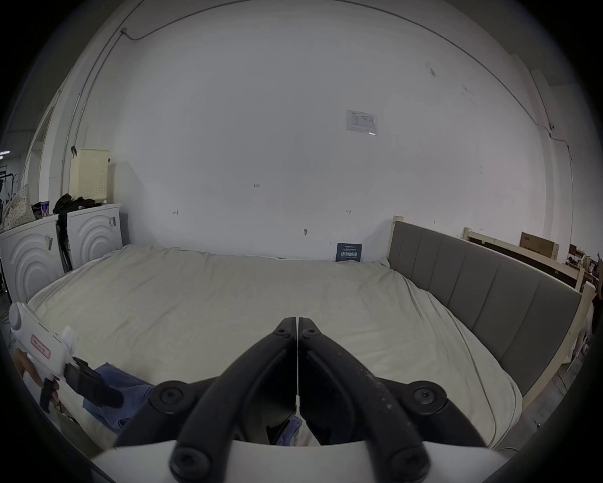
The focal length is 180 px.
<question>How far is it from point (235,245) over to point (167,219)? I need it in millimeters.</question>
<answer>598 millimeters</answer>
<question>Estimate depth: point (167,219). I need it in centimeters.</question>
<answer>114 centimeters</answer>
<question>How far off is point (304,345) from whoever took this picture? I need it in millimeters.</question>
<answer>79 millimeters</answer>
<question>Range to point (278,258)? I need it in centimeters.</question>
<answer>119 centimeters</answer>
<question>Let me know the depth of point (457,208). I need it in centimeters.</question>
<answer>116 centimeters</answer>
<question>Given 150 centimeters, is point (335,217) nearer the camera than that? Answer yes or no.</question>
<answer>Yes</answer>
